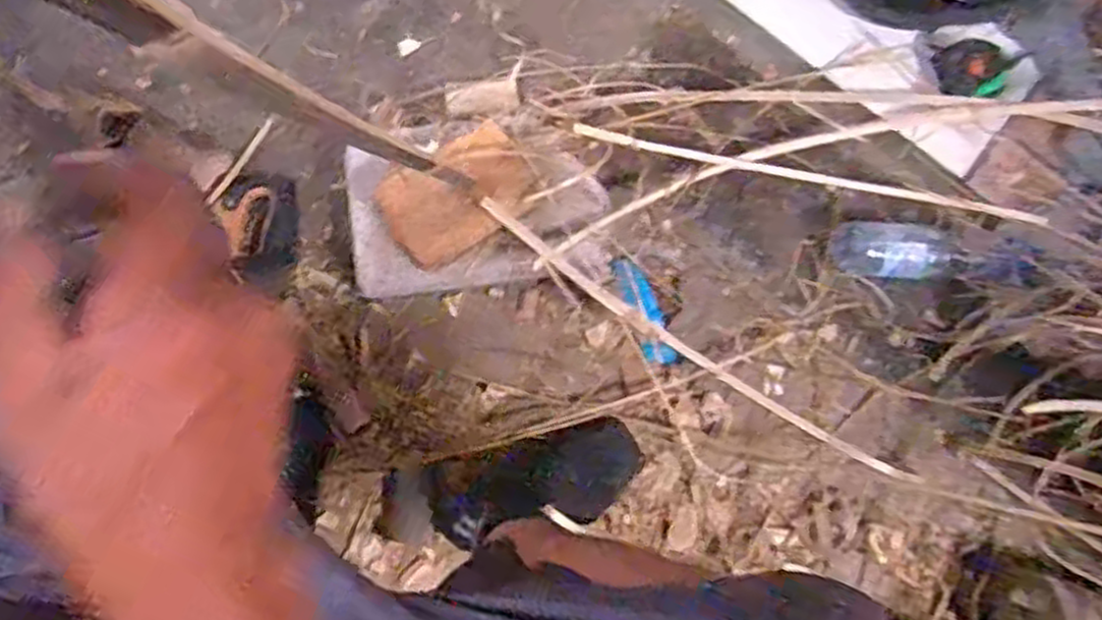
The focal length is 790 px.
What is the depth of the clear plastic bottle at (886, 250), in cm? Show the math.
Opposite edges: (828, 248), (959, 256)
Physical size ≈ 16.5 cm
Apparent size = √((959 − 828)² + (256 − 248)²) = 131 px
Distance = focal length × physical size / apparent size = 790 × 16.5 / 131 = 99.5 cm
